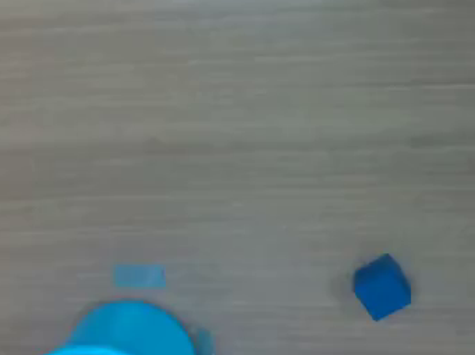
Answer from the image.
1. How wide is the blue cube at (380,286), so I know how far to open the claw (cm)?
2.9
